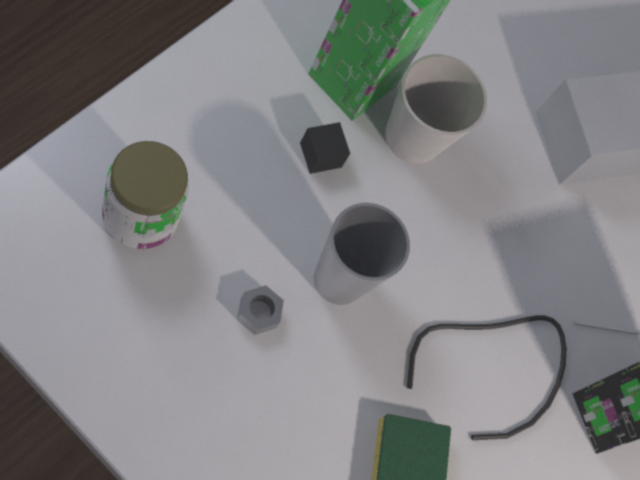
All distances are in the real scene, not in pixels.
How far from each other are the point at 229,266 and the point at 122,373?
146 millimetres

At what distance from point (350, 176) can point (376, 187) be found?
0.029 metres

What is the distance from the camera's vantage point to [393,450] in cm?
99.5

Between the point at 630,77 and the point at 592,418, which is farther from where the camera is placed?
the point at 630,77

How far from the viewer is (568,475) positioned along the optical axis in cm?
105.3

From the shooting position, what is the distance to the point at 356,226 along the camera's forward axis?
3.325 ft

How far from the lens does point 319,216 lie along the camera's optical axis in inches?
42.74

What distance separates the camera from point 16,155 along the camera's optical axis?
72.83 inches

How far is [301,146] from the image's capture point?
110.5 cm

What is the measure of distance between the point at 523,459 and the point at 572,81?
15.28 inches

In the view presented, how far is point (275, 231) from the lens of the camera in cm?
106.9

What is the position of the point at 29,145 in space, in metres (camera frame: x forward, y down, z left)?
(1.862, -0.162, 0.498)

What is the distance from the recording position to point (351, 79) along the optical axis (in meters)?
1.081

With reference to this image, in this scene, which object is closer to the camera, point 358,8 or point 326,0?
point 358,8

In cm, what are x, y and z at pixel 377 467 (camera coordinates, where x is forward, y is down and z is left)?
(99.4, 20.8, -5.3)

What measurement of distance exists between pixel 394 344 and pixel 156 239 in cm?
25.1

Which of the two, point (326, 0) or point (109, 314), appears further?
point (326, 0)
